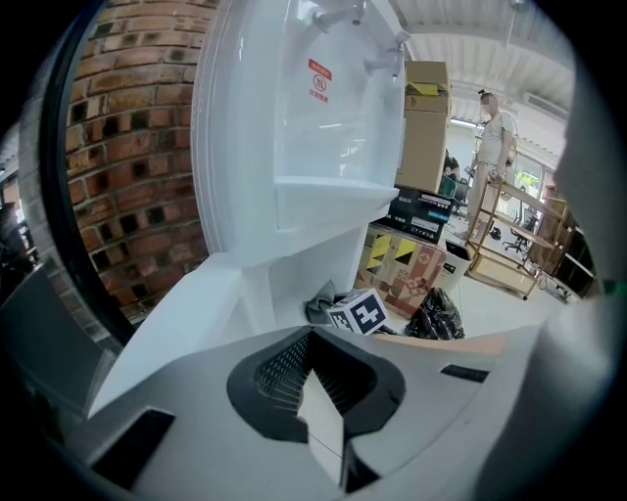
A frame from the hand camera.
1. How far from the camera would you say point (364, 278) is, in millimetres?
558
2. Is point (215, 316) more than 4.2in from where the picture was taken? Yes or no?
No.
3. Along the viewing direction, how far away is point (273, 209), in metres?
0.091
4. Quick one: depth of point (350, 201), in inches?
4.3
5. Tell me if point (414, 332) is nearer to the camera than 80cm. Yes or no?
Yes.
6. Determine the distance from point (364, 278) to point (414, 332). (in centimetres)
26.8
